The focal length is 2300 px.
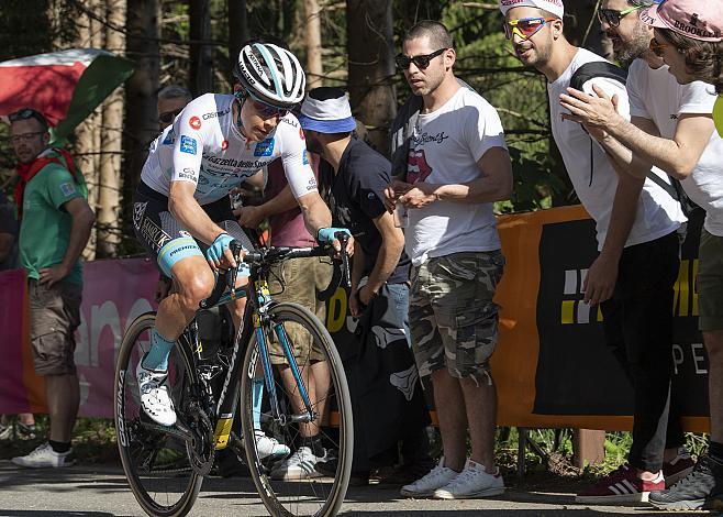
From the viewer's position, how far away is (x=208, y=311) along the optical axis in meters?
12.1

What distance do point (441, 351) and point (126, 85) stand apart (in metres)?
16.2

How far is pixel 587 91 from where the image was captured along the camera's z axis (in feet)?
33.5

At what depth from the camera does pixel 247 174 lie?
11166mm

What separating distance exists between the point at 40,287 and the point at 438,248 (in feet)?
20.0

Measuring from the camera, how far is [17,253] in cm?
2116

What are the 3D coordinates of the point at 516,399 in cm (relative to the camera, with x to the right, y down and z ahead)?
(86, 78, 1268)

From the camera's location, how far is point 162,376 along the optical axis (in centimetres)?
1105

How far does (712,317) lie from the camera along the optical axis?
386 inches

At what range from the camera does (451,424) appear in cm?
1203

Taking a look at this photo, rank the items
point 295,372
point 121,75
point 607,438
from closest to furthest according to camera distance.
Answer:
1. point 295,372
2. point 607,438
3. point 121,75

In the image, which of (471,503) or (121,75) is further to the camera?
(121,75)

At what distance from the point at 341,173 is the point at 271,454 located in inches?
137

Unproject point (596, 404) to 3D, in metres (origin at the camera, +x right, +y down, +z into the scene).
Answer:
(1.20, 0.75, 11.82)

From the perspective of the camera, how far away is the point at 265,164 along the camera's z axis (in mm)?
11111

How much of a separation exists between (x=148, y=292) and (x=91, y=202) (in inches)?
1012

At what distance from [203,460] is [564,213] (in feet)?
9.76

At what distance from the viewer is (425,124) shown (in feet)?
39.6

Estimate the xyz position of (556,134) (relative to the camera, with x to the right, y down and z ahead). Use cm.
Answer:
(94, -59, 1106)

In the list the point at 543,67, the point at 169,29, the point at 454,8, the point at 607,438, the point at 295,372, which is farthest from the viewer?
the point at 169,29

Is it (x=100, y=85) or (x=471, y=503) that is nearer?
(x=471, y=503)

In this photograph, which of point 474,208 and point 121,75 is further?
point 121,75

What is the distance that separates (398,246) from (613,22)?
276 centimetres
